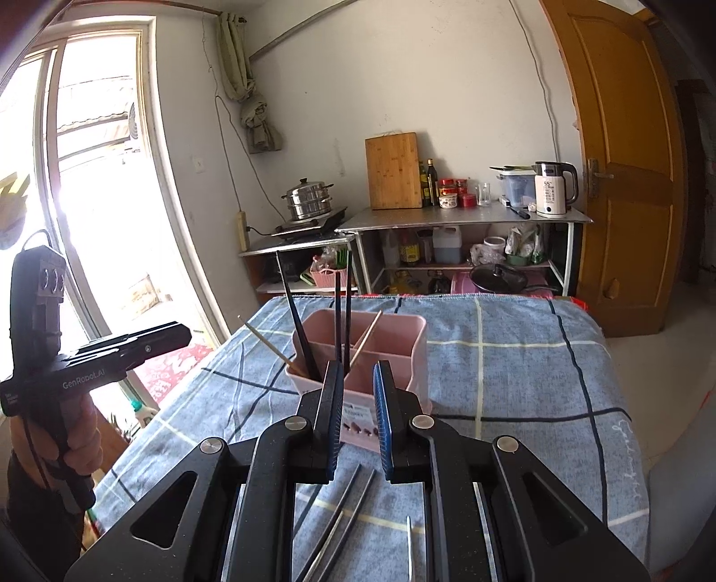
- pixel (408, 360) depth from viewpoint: 26 centimeters
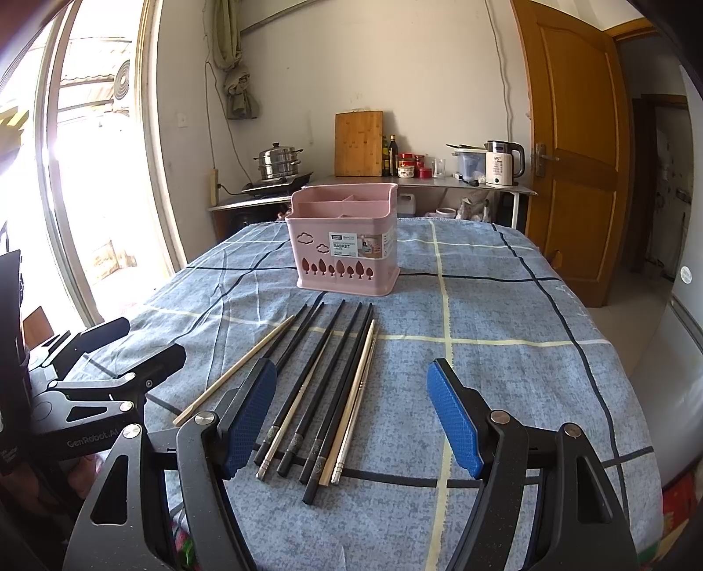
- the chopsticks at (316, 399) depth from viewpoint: 22 centimeters
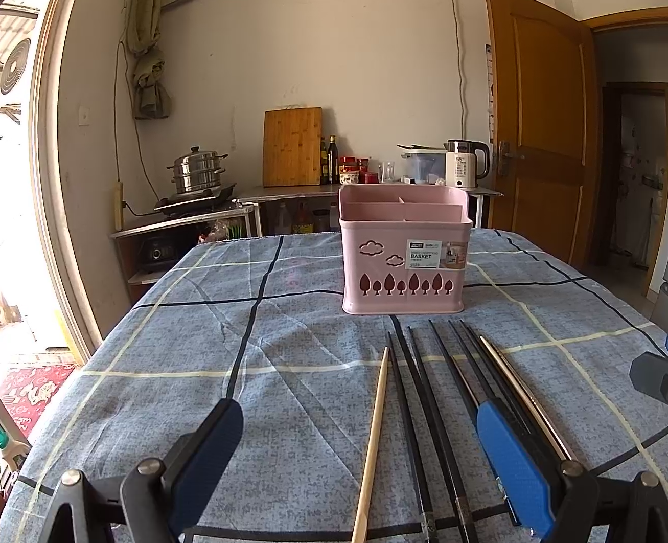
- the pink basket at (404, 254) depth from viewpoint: 33 centimeters
